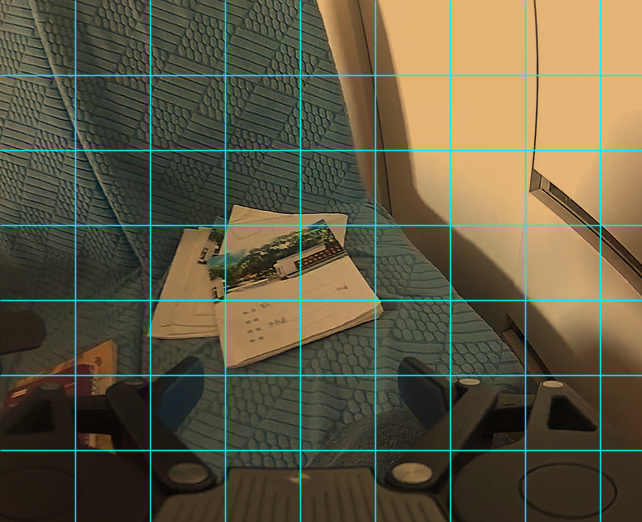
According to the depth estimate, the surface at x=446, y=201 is 53.4 cm from the camera.
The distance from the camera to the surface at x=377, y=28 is 49.3 cm.
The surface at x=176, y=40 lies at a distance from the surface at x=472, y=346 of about 48.4 cm.
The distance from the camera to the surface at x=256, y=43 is 42.6 cm.
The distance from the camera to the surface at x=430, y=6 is 35.8 cm.
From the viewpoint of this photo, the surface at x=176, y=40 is 39.4 cm away.
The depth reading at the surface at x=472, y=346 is 33.6 cm.
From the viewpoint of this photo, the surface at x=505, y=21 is 26.9 cm away.
